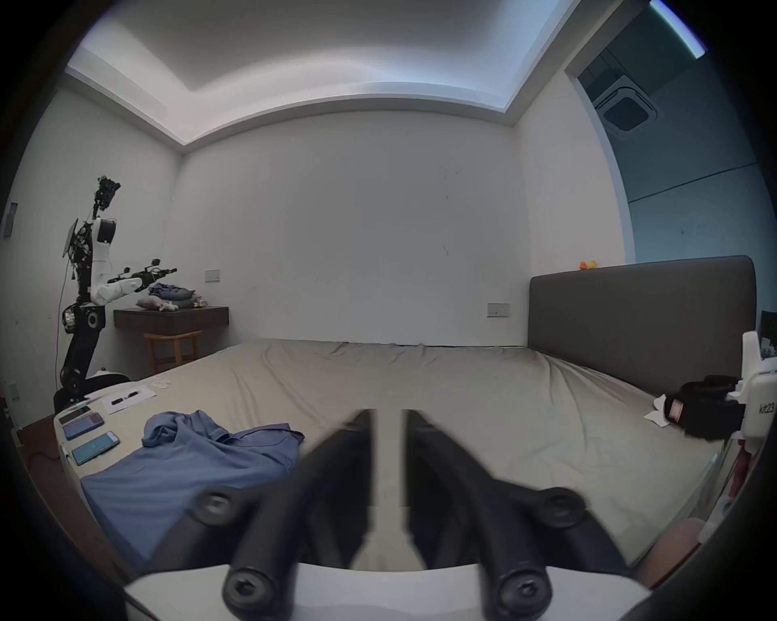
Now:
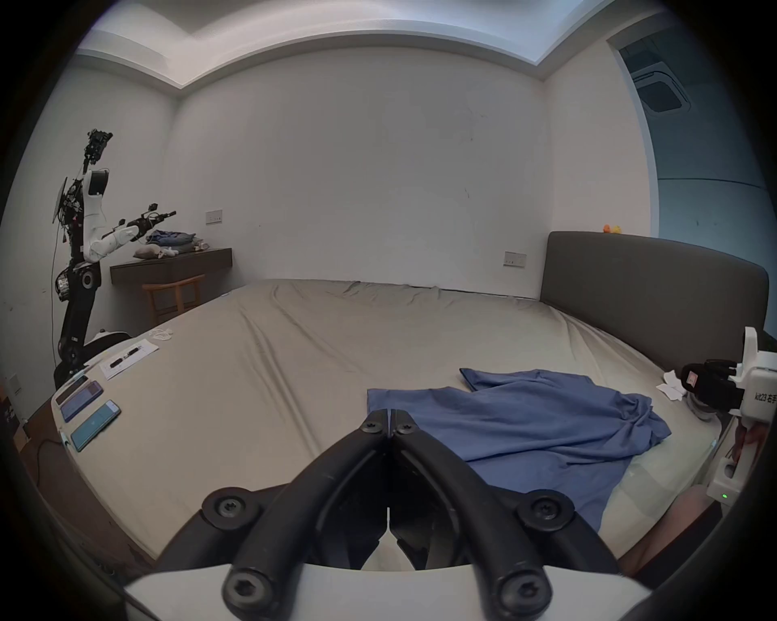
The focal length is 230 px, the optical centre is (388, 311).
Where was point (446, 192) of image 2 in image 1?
[425, 252]
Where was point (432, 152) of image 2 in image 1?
[411, 214]
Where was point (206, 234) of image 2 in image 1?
[204, 292]
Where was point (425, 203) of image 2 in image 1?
[406, 264]
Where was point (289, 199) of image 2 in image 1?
[281, 264]
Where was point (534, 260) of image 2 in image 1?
[518, 307]
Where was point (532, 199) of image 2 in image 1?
[510, 248]
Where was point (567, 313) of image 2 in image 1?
[553, 355]
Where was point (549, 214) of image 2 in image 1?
[527, 261]
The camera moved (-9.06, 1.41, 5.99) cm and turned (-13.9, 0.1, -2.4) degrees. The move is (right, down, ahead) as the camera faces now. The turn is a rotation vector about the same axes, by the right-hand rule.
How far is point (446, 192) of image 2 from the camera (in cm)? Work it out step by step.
Same point in image 1: (425, 252)
Lens distortion: too large to triangulate
Depth by eye ≈ 129.2 cm
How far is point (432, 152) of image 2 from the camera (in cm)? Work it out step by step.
Same point in image 1: (411, 214)
Lens distortion: too large to triangulate
Depth by eye ≈ 121.1 cm
